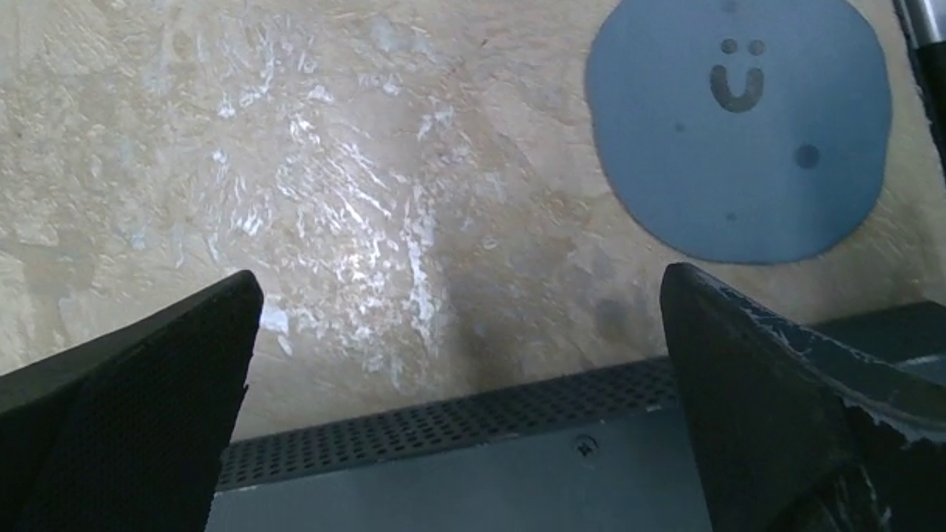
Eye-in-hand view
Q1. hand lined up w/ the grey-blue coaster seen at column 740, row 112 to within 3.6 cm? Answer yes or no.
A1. No

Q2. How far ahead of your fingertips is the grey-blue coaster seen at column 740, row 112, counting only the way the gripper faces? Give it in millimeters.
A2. Estimated 57 mm.

